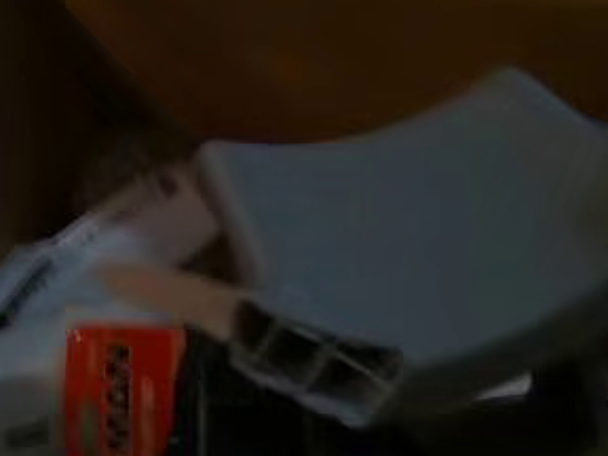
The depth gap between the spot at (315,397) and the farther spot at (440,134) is 3.1 centimetres.
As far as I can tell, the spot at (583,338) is 7.8 centimetres from the camera.
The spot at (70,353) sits 32.7 centimetres from the camera.
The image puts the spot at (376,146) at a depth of 10.9 centimetres.
